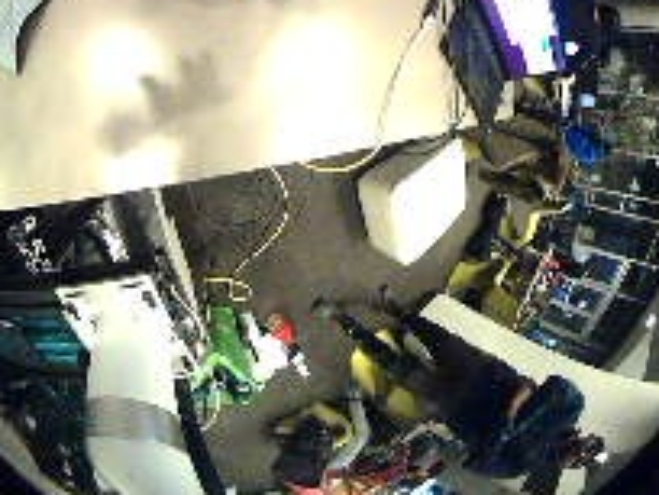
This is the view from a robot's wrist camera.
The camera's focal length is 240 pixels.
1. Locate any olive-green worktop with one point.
not found
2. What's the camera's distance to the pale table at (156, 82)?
around 0.193 metres
